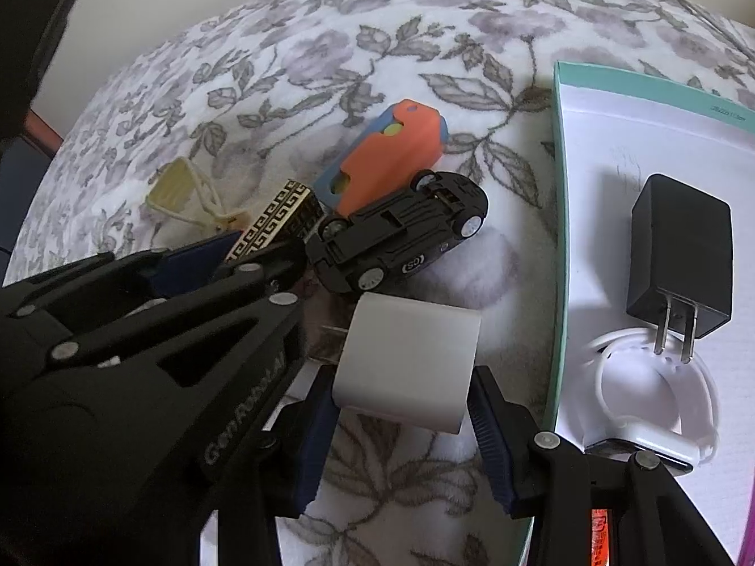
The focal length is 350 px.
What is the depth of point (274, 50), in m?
0.253
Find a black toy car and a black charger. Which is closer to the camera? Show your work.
Black toy car: pixel (401, 232), depth ≈ 13.0 cm
Black charger: pixel (679, 288), depth ≈ 8.9 cm
Compare the depths: 8.9 < 13.0
Answer: black charger
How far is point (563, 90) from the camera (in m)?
0.148
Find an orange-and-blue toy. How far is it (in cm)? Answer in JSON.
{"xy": [408, 137], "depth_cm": 15.1}
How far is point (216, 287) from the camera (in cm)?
8.4
